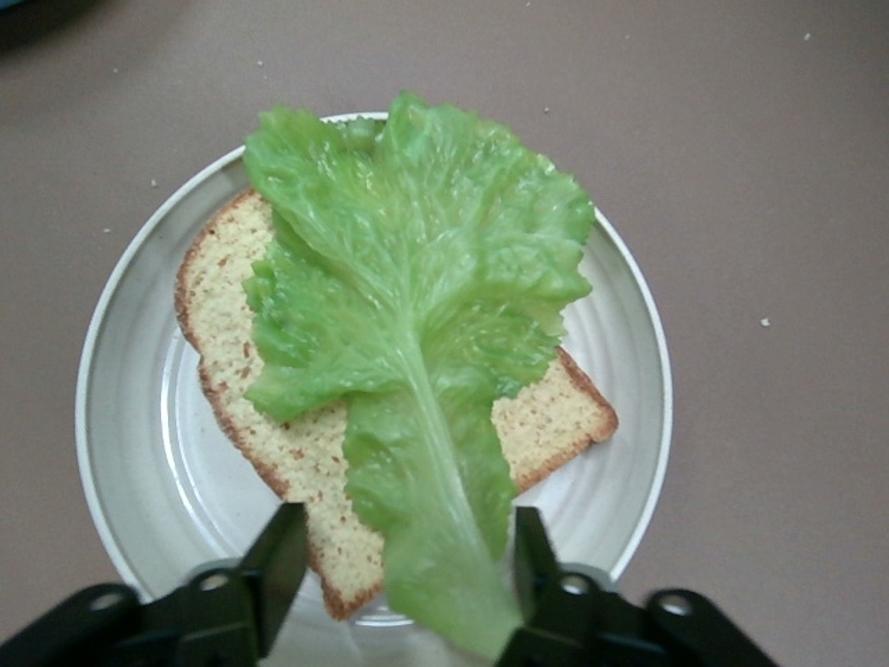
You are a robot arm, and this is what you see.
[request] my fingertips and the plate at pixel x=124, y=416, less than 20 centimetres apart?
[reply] Yes
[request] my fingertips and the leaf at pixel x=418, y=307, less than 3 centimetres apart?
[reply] No
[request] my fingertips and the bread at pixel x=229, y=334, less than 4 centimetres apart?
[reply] No
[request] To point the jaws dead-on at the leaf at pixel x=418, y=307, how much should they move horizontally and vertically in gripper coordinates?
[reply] 0.2 centimetres right and 6.8 centimetres up
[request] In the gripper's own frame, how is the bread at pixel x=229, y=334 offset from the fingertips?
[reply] 6.3 centimetres left, 5.8 centimetres up and 2.6 centimetres forward
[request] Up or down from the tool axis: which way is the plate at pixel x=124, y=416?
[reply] Up
